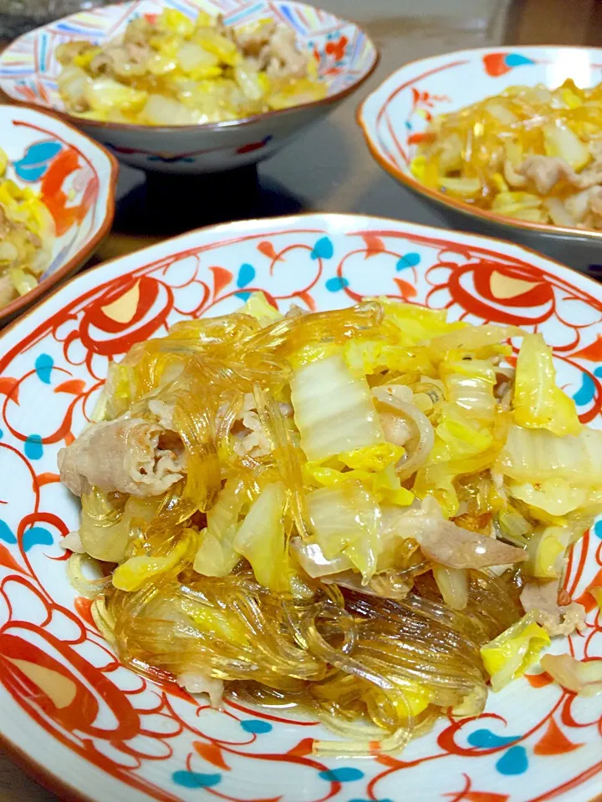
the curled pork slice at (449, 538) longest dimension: 4.3 cm
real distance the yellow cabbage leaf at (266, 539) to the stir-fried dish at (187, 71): 34.9 cm
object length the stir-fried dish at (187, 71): 14.3 cm
